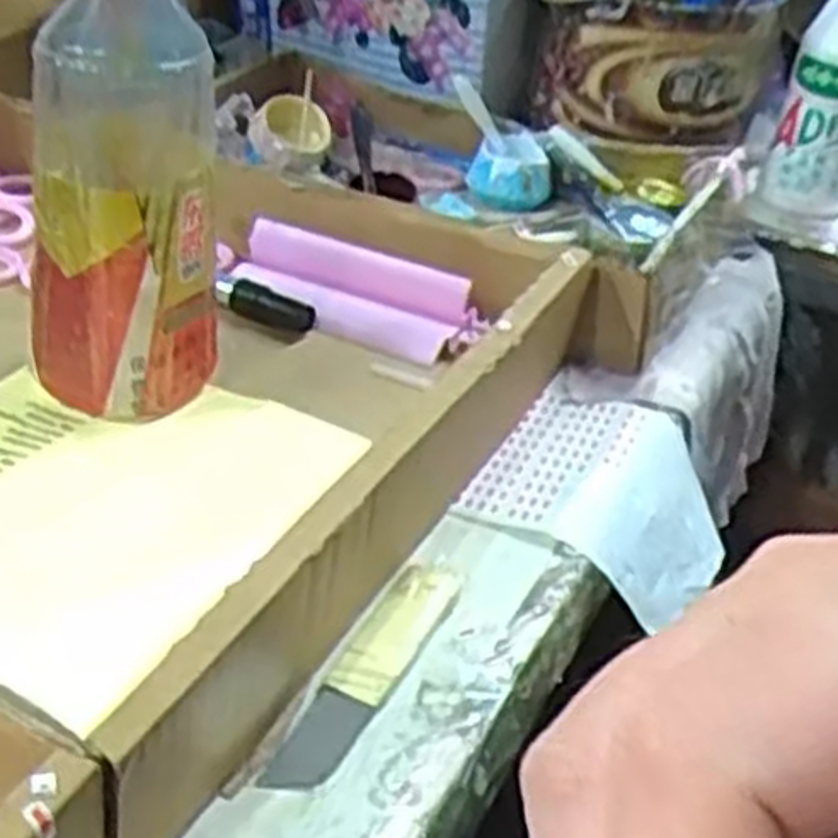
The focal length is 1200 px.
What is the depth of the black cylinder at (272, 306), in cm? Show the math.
Edges: (215, 286), (313, 326)
Real span ~ 4.9 cm
Span in pixels = sqrt((313 - 215)**2 + (326 - 286)**2) = 106 px
Depth = focal length * real span / span in pixels = 1200 * 4.9 / 106 = 55.5 cm
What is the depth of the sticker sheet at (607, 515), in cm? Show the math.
Edges: (501, 443), (716, 577)
Real span ~ 10.1 cm
Span in pixels = sqrt((716 - 501)**2 + (577 - 443)**2) = 253 px
Depth = focal length * real span / span in pixels = 1200 * 10.1 / 253 = 47.9 cm
